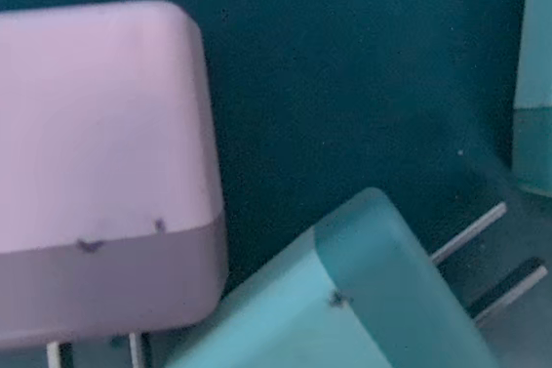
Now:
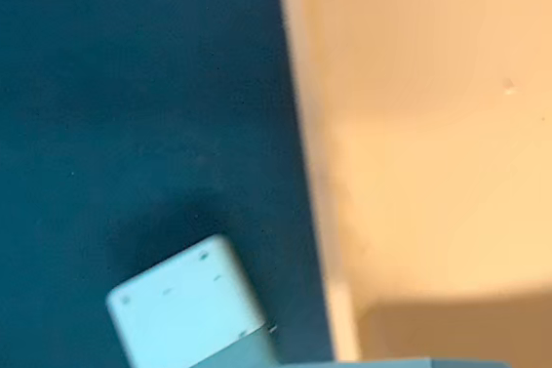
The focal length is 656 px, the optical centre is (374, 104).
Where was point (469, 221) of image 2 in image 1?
out of view
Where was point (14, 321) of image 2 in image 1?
out of view
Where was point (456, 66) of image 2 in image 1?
out of view
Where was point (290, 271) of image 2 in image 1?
out of view
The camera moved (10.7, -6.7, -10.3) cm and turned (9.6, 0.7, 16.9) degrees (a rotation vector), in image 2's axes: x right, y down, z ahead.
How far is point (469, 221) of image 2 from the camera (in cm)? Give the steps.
Same point in image 1: out of view, so can't triangulate
Depth by eye ≈ 24.1 cm
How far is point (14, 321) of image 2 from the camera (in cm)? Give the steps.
Same point in image 1: out of view, so can't triangulate
Depth by eye ≈ 22.5 cm
